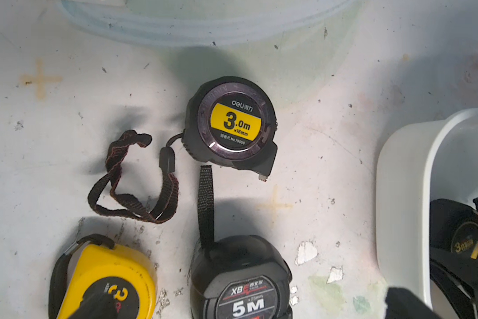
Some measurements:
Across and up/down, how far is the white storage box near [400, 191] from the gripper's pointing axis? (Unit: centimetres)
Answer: Move 11.3cm to the right and 5.4cm down.
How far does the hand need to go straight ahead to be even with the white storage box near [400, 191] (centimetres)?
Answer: The white storage box near [400, 191]: 11.5cm.
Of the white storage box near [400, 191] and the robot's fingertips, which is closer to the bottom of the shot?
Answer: The robot's fingertips are nearer the bottom of the shot than the white storage box near [400, 191].
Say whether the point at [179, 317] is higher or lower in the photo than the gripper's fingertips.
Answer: The point at [179, 317] is lower in the photo.
